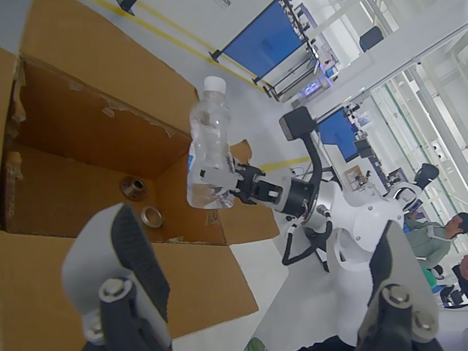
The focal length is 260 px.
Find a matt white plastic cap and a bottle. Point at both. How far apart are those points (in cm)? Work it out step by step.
Matt white plastic cap: pixel (211, 83), depth ≈ 34.7 cm
Bottle: pixel (209, 151), depth ≈ 35.0 cm
Gap in the image plane ≈ 9.2 cm
Depth gap = 35.0 - 34.7 = 0.3 cm
Total distance = sqrt(gap in the image plane^2 + depth gap^2) = sqrt(9.2^2 + 0.3^2) = 9.2 cm
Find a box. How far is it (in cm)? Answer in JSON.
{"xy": [24, 145], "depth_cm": 39.7}
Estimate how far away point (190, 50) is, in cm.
275.2
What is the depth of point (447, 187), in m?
5.132
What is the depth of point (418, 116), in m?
5.243
